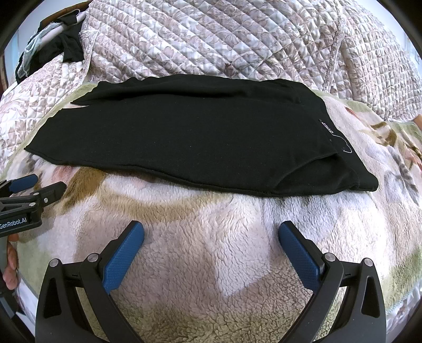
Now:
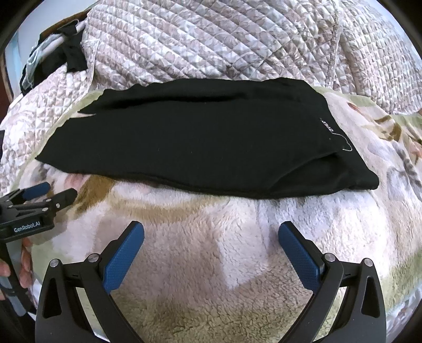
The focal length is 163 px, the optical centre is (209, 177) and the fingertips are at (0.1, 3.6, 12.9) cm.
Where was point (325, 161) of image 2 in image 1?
[325, 162]
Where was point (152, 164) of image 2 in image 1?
[148, 157]
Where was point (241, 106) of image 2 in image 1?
[240, 104]
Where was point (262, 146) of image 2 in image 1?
[264, 144]
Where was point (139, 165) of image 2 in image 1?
[134, 157]
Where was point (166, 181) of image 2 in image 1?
[164, 175]
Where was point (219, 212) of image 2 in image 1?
[222, 211]
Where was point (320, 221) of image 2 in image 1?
[325, 221]
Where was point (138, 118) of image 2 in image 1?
[134, 110]
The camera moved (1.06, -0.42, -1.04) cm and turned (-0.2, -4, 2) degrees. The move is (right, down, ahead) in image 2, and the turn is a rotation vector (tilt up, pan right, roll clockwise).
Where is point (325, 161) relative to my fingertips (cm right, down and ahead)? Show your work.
Match in image 1: (325, 162)
Lens distortion: too large to triangulate
Estimated depth: about 14.2 cm
Right of the camera: about 12.4 cm
Down from the camera: about -1.7 cm
From the fingertips = (right, down, depth) - fingertips = (12.4, -1.7, 14.2) - (0.1, 3.6, 12.9) = (12.3, -5.3, 1.3) cm
Between the fingers? no
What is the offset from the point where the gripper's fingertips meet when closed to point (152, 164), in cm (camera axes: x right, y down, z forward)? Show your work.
Match in image 1: (148, 157)
Lens distortion: small
Corrected for the turn = (148, 157) rotated by (0.2, 4, -2) degrees = (160, 159)
Disparity in x = 160 - 152 = 8 px, too small to triangulate
Estimated depth: about 15.1 cm
Right of the camera: about -5.6 cm
Down from the camera: about -1.2 cm
From the fingertips = (right, down, depth) - fingertips = (-5.6, -1.2, 15.1) - (0.1, 3.6, 12.9) = (-5.7, -4.8, 2.2) cm
Between the fingers? no
